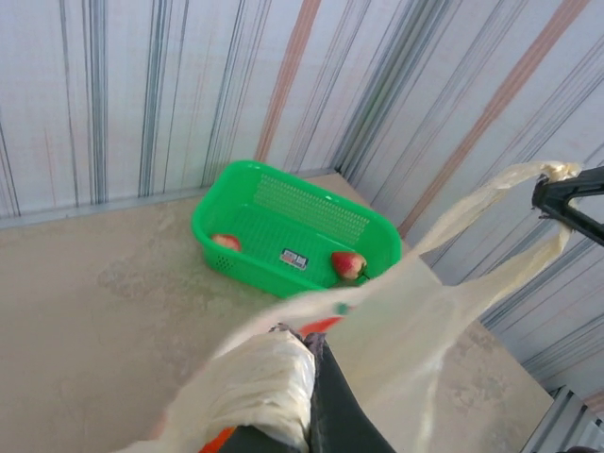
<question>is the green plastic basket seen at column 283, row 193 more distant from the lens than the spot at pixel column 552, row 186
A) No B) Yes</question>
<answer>B</answer>
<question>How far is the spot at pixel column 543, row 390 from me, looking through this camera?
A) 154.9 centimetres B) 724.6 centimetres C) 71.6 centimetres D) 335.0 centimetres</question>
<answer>C</answer>
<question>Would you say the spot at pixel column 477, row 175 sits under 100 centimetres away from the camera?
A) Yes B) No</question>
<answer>A</answer>
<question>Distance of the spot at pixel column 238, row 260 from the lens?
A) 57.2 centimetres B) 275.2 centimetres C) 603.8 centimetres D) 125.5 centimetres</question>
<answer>A</answer>
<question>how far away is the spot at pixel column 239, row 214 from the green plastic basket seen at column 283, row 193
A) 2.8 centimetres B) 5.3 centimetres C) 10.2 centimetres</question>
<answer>C</answer>
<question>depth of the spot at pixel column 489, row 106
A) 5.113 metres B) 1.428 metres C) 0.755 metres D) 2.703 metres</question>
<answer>C</answer>
